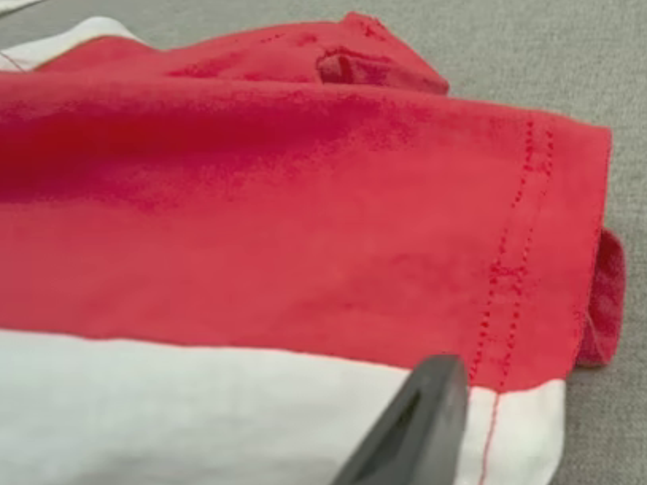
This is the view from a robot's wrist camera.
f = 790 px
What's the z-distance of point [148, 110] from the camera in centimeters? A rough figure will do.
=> Approximately 18 cm
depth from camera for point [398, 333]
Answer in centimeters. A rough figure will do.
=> Approximately 14 cm
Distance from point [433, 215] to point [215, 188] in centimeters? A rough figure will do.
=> Approximately 5 cm
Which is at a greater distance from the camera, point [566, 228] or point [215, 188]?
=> Point [215, 188]
